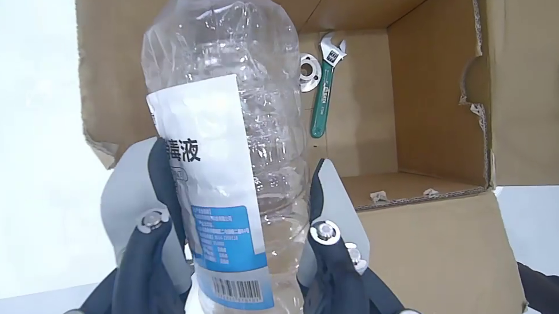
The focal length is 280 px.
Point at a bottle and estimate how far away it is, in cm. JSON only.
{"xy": [221, 50], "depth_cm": 9.0}
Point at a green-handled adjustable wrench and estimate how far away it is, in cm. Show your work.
Location: (333, 54)
Edge pixels: (323, 134), (333, 44)
Apparent span = sqrt((333 - 323)^2 + (134 - 44)^2) = 91 px
Physical span ≈ 12.4 cm
Distance = focal length * physical span / apparent span = 280 * 12.4 / 91 = 38.2 cm
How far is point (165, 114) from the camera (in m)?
0.099
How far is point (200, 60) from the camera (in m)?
0.091
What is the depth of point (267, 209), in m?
0.106
